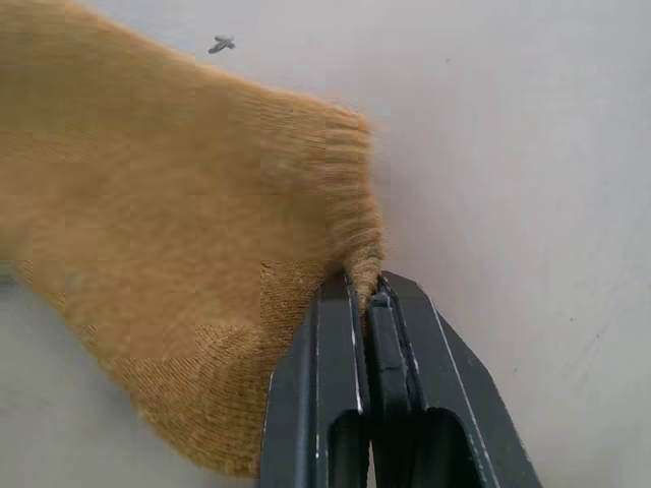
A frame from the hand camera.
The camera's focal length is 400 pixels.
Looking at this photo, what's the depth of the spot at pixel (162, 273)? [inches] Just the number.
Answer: 3.9
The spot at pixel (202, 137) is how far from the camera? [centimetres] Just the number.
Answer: 10.6
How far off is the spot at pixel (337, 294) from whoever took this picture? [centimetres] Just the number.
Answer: 7.7
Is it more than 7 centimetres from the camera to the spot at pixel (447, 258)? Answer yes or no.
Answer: Yes.
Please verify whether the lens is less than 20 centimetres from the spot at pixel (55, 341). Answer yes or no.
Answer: Yes.
